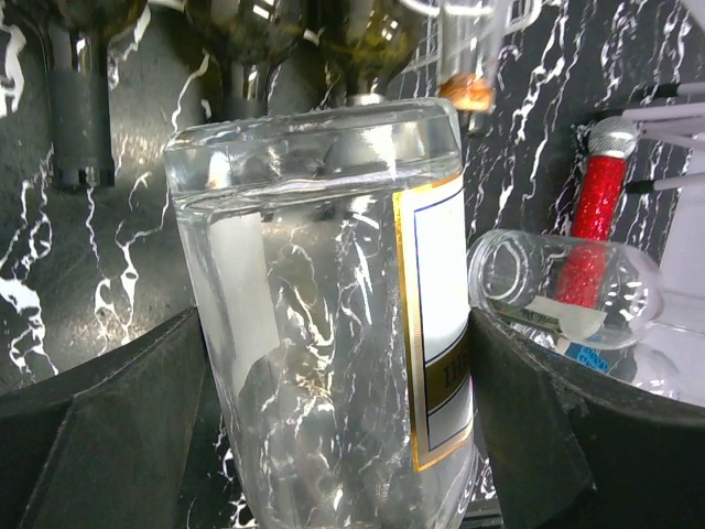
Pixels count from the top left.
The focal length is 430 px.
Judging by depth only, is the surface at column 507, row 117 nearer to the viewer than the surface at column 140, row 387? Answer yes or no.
No

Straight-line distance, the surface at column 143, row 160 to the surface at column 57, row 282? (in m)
approx 0.096 m

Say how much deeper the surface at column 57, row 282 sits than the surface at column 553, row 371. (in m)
Approximately 0.183 m.

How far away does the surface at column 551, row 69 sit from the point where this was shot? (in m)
Roughly 0.473 m.

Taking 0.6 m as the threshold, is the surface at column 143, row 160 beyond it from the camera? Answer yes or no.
No

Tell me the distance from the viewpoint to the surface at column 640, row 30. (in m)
Looks like 0.545 m.

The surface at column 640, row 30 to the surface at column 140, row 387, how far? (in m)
Roughly 0.702 m.

